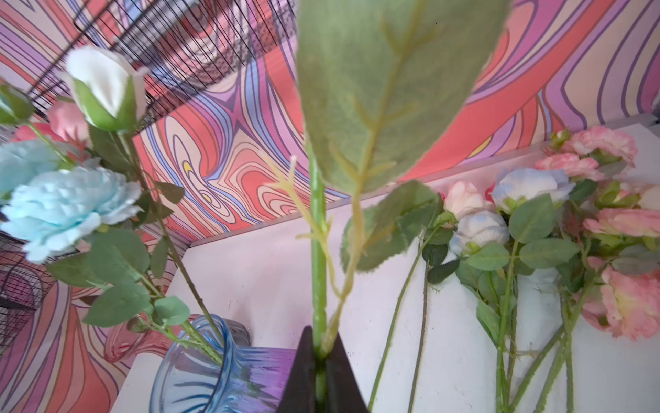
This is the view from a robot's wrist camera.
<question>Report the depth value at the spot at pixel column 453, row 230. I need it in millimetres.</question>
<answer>~377mm.</answer>
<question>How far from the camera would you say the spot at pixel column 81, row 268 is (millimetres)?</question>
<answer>~184mm.</answer>
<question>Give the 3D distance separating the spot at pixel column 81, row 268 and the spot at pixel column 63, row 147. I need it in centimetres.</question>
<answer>~9.0cm.</answer>
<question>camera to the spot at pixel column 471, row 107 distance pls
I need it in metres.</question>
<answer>~0.409m.</answer>
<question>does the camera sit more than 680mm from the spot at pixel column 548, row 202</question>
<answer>No.</answer>
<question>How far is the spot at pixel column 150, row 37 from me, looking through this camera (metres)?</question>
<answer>~0.360m.</answer>
